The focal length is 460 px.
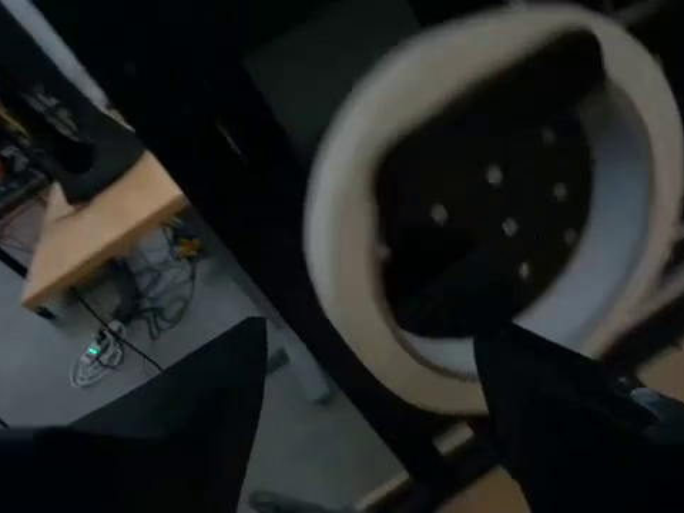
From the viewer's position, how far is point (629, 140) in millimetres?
121

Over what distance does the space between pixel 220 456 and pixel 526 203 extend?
19.6 cm

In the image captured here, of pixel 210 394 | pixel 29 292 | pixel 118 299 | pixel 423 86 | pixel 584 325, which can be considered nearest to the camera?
pixel 210 394

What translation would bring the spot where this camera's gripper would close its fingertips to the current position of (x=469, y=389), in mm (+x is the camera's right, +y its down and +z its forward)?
(25, 14, 9)

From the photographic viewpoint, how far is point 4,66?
0.987 m

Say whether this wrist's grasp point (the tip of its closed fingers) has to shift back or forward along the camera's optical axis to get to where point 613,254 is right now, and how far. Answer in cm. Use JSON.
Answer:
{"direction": "forward", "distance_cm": 2.5}

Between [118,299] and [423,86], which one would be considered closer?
[423,86]

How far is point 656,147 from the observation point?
118 mm

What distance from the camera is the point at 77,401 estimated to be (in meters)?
1.599

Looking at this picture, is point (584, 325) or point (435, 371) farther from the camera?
point (584, 325)

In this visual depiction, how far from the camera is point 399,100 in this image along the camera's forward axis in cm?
9.7

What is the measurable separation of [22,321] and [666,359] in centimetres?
260.1

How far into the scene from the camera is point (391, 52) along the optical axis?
156 millimetres

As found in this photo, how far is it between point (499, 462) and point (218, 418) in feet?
0.921

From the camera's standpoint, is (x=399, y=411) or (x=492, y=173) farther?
(x=399, y=411)

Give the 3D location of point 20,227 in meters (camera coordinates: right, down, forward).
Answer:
(-1.989, -0.181, 2.791)

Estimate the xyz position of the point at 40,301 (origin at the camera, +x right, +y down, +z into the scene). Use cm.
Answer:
(-55.1, 8.2, 82.5)

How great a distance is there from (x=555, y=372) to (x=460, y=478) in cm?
25.4

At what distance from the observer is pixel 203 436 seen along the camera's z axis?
6.6 cm

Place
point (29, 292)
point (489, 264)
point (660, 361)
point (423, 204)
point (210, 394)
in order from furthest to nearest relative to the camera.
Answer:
1. point (29, 292)
2. point (660, 361)
3. point (489, 264)
4. point (423, 204)
5. point (210, 394)

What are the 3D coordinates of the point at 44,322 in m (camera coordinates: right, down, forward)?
(-1.371, 0.306, 2.082)

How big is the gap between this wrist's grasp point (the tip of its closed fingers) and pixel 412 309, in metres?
0.117

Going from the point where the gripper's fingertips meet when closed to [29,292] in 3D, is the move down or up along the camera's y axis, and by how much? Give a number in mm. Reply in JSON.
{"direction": "down", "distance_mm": 47}

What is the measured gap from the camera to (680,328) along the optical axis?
306 millimetres

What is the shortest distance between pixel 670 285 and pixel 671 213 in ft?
0.744

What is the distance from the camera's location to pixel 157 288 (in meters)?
1.995
